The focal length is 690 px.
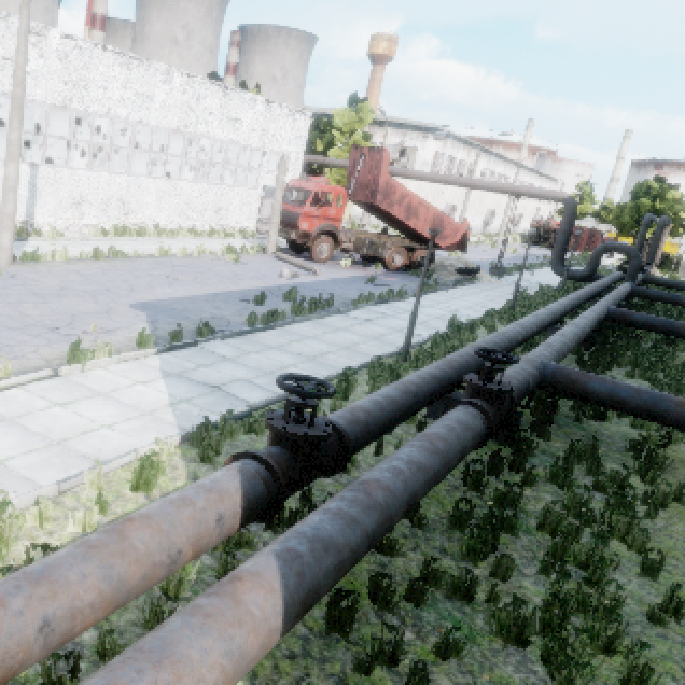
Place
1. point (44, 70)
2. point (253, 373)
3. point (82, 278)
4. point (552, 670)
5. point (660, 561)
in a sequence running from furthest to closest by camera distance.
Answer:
point (44, 70) > point (82, 278) > point (253, 373) > point (660, 561) > point (552, 670)

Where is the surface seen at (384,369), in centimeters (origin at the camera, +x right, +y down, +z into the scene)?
(77, 58, 1544)

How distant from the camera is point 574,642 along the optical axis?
6954mm

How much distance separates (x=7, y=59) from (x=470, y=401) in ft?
73.1

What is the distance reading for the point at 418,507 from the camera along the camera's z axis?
917 centimetres

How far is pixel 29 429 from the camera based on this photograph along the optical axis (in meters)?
9.14

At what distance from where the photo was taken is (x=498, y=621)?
7267mm

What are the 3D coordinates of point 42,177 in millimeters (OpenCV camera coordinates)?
(-12338, -6786, 26392)

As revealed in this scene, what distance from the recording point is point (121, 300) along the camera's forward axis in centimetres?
1803

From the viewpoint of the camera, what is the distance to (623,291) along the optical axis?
34.6 metres

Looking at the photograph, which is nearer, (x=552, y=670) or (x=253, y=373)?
(x=552, y=670)

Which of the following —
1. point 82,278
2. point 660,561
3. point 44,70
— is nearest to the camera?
point 660,561

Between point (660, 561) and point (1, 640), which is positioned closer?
point (1, 640)

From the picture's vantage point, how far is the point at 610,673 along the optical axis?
7.26 m

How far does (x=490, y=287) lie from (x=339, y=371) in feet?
78.3

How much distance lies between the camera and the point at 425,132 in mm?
65801

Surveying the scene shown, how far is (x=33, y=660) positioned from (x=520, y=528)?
6936 mm

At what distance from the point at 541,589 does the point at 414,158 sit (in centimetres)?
6605

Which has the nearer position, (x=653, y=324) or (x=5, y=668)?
(x=5, y=668)

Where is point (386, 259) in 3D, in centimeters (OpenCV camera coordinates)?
(192, -422, 3603)

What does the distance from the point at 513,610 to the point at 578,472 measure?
19.0 ft

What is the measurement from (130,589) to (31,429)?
17.2 ft

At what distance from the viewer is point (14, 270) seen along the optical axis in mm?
18947
